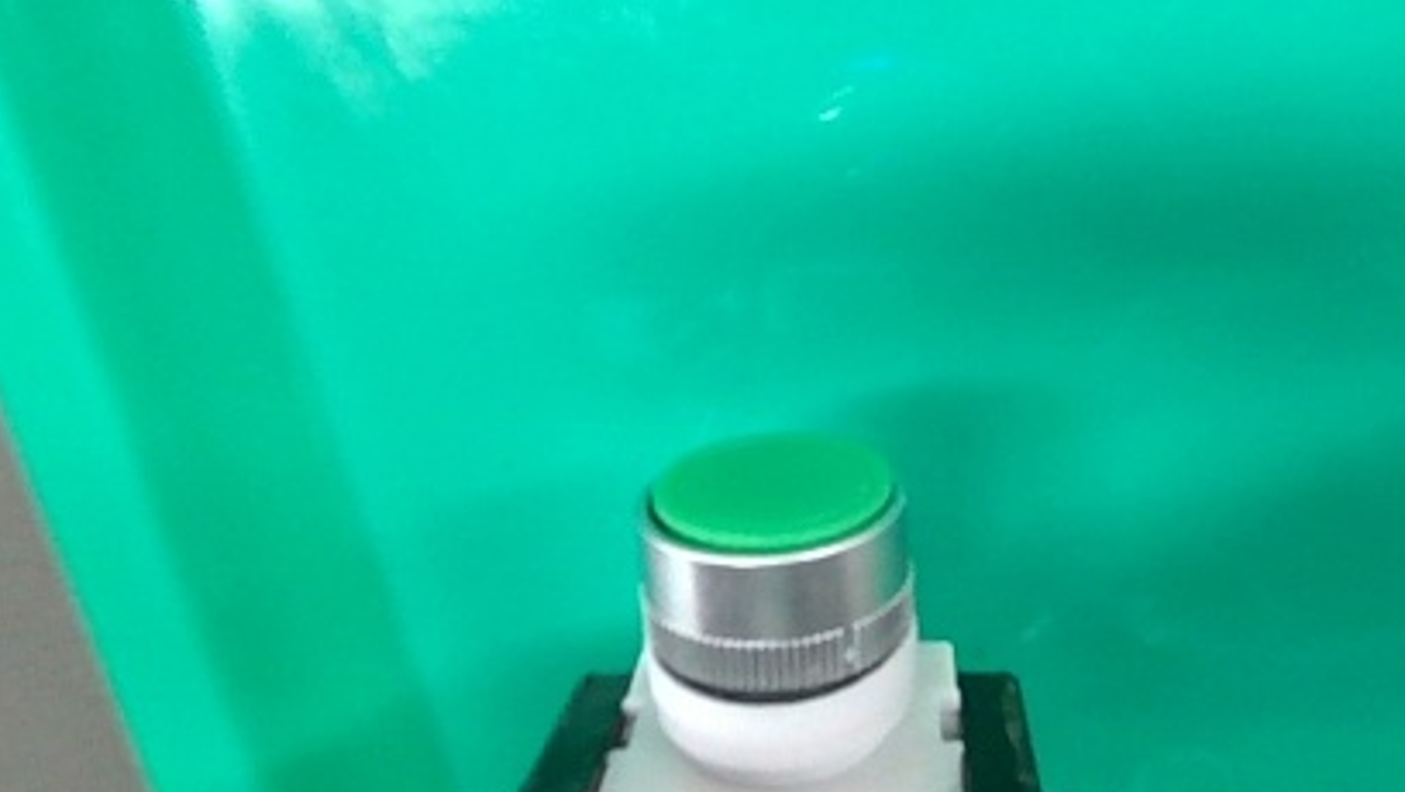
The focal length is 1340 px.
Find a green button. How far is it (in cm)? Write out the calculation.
Location: (779, 494)
Edge pixels: (652, 492), (893, 492)
Size in pixels = 893 − 652 = 241 px
True size ≈ 2.4 cm
Distance from the camera = focal length × true size / size in pixels = 1340 × 2.4 / 241 = 13.3 cm
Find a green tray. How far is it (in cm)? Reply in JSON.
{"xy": [1244, 12], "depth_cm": 17.7}
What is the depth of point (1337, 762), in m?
0.199
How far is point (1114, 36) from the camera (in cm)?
17.8
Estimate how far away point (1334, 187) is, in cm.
18.1
